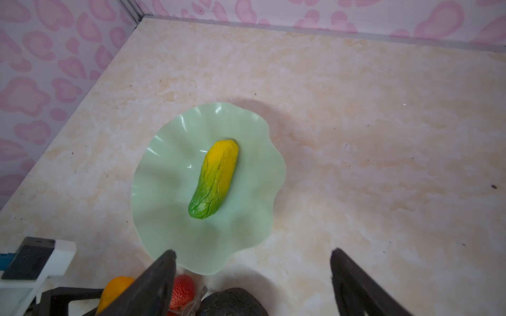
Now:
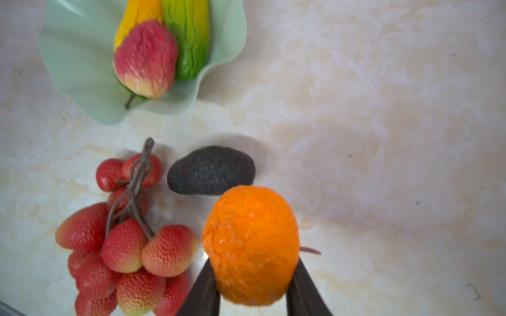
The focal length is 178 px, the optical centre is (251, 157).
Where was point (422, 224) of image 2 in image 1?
out of view
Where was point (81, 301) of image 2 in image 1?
out of view
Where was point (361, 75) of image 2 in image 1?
[373, 244]
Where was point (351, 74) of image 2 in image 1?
[364, 241]
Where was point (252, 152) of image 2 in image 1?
[268, 297]
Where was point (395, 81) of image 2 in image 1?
[406, 258]
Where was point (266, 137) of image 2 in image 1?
[283, 284]
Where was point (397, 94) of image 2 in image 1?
[408, 272]
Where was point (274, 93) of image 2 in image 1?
[294, 242]
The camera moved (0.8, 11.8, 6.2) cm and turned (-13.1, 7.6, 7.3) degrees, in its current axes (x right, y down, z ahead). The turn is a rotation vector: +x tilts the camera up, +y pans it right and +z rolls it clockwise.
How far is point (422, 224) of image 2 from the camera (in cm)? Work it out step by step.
In image 1: out of view, so can't triangulate
Depth: about 17.9 cm
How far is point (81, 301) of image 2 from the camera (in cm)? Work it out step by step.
In image 1: out of view, so can't triangulate
Depth: about 16.4 cm
